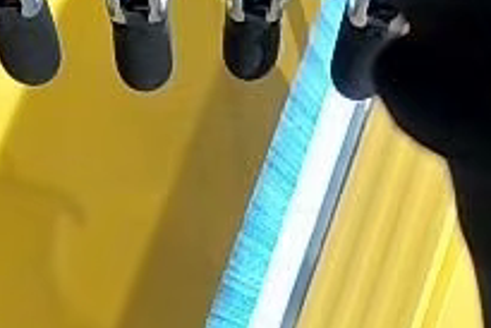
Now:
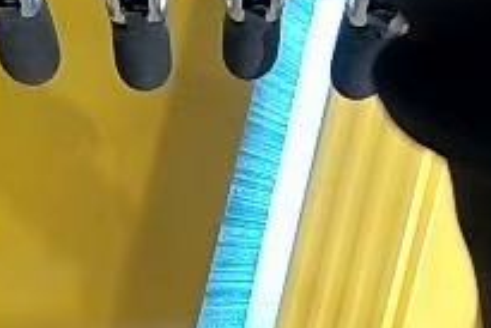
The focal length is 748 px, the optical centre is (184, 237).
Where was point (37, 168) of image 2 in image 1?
out of view
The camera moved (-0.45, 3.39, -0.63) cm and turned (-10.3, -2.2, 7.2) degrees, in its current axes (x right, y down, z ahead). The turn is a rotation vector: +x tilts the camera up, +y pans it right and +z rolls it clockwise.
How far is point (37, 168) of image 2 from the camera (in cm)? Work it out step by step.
Same point in image 1: out of view, so can't triangulate
Depth ≈ 57.6 cm
